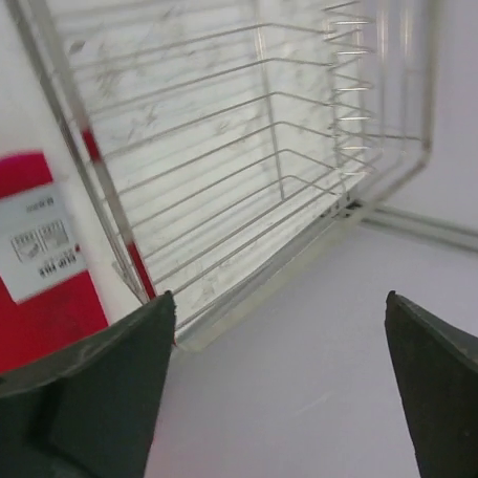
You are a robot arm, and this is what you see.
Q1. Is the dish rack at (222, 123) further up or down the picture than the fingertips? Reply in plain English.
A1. In the picture, the dish rack at (222, 123) appears further up.

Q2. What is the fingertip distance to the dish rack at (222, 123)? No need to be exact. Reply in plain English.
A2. Something like 31 cm.

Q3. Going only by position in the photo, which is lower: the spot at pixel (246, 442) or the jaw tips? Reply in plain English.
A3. The spot at pixel (246, 442) is lower in the photo.

